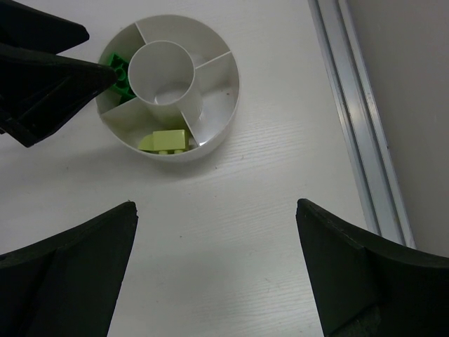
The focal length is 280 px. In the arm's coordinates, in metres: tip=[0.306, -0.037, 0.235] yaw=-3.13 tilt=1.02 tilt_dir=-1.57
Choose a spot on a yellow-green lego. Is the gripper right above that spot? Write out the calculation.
Yellow-green lego: pixel (169, 142)
Where the gripper would land: (221, 209)
Gap right in the picture ≈ -0.049 m
Gap up in the picture ≈ 0.066 m
Picture right, in the arm's axes = (cos(yaw), sin(yaw)) = (cos(-3.13), sin(-3.13)) = (-1.000, -0.012)
Picture up, in the arm's axes = (-sin(yaw), cos(yaw)) = (0.012, -1.000)
Move = gap right × picture right + gap up × picture up = -0.049 × (-1.000, -0.012) + 0.066 × (0.012, -1.000) = (0.050, -0.065) m
Goal = tip + move = (0.306, -0.037) + (0.050, -0.065) = (0.356, -0.102) m
Distance to move = √(0.050² + (-0.065)²) = 0.082 m
Lined up (within 0.02 m)? 0.082 ≥ 0.02, so no
